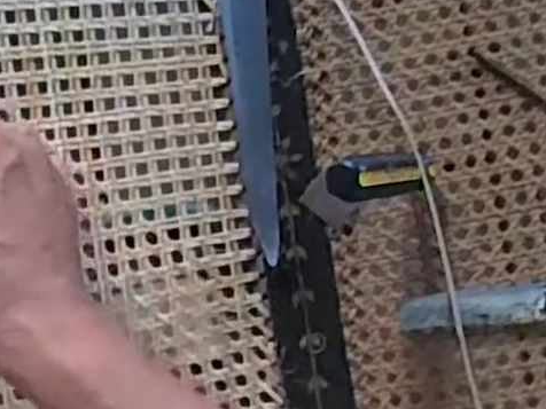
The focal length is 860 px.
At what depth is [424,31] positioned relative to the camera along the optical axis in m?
0.505

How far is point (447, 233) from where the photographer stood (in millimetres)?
506

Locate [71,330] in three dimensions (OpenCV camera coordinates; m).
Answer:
(-0.076, 0.047, 0.318)

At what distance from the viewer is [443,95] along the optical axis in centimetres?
50.5

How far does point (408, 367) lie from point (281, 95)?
17.3 cm

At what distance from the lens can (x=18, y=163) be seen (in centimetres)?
34.4

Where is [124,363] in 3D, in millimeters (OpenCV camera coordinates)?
(-56, 59, 317)

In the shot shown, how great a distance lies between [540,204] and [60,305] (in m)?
0.302

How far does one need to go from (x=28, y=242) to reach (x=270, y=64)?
0.698ft

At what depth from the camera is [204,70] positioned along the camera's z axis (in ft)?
1.613

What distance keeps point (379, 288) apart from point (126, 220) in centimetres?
15.1

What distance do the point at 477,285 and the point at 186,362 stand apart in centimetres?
17.3

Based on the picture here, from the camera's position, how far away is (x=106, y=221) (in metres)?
0.454

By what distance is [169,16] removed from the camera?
48.1 cm

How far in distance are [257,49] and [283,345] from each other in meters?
0.172

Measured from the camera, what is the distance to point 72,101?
0.450 m

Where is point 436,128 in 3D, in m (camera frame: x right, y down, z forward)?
(0.094, -0.044, 0.505)

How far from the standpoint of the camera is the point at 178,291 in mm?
472
